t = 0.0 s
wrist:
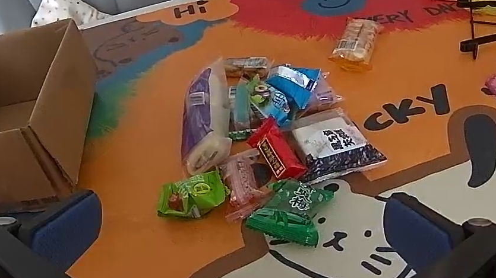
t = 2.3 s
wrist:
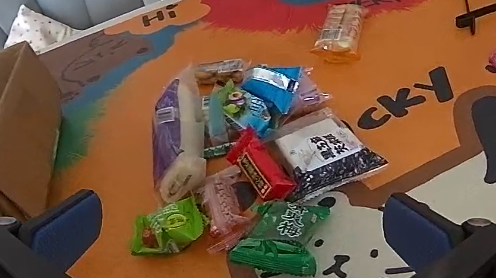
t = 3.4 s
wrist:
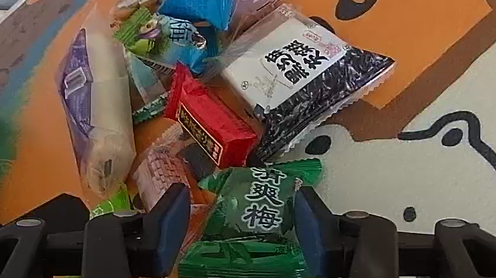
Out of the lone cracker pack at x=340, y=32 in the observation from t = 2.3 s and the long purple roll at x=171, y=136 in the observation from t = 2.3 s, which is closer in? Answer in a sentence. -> That's the long purple roll.
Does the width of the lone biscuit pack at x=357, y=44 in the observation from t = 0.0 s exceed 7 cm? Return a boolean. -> False
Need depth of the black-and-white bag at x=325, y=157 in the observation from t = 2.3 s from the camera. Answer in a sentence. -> I'd estimate 29.7 cm.
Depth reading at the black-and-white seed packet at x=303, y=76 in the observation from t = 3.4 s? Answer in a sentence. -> The depth is 18.7 cm.
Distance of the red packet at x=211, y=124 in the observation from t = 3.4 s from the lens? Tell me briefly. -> 20.3 cm, roughly.
